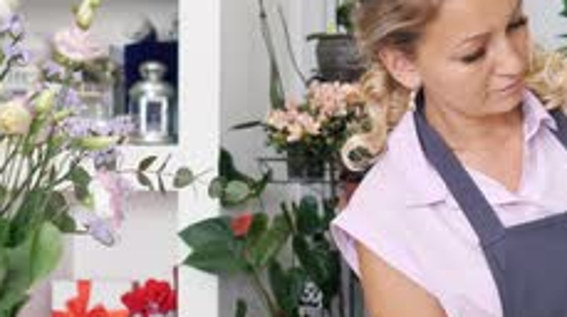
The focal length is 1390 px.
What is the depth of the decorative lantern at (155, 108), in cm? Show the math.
Edge pixels: (152, 61), (152, 144)
Real size ≈ 19.3 cm
Apparent size = 144 − 61 = 83 px
Distance from the camera = focal length × real size / apparent size = 1390 × 19.3 / 83 = 323.2 cm
